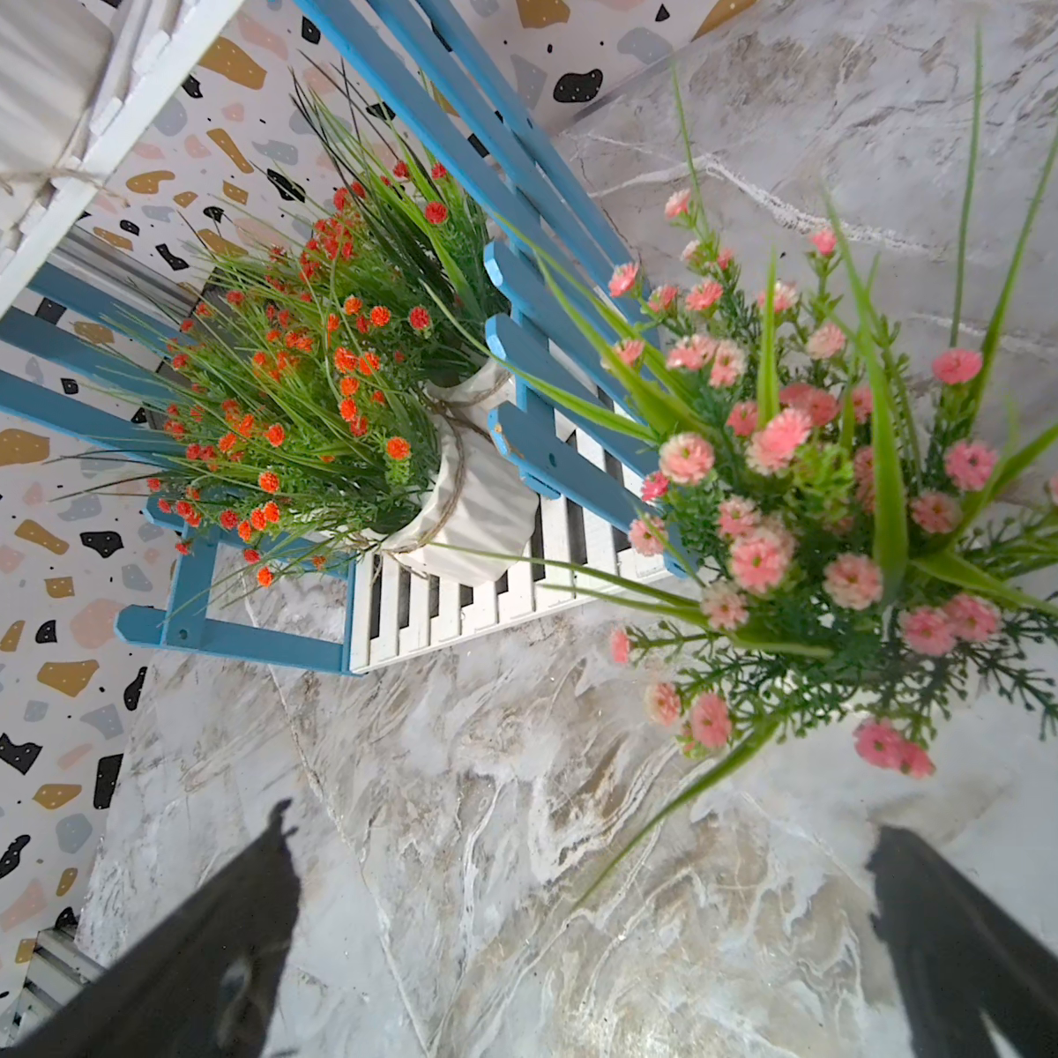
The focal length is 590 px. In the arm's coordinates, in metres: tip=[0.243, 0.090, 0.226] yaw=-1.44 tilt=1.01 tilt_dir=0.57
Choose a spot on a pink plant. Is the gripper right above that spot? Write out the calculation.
Pink plant: pixel (855, 575)
Spot straight below the gripper: (866, 828)
Offset right in the picture ≈ 0.040 m
Offset up in the picture ≈ 0.049 m
Picture right, in the arm's axes = (cos(yaw), sin(yaw)) = (cos(-1.44), sin(-1.44)) = (0.130, -0.991)
Picture up, in the arm's axes = (-sin(yaw), cos(yaw)) = (0.991, 0.130)
Move = offset right × picture right + offset up × picture up = 0.040 × (0.130, -0.991) + 0.049 × (0.991, 0.130) = (0.054, -0.033) m
New position = tip + move = (0.243, 0.090) + (0.054, -0.033) = (0.297, 0.057) m
Distance to move = √(0.054² + (-0.033)²) = 0.063 m
Lined up (within 0.02 m)? 0.063 ≥ 0.02, so no
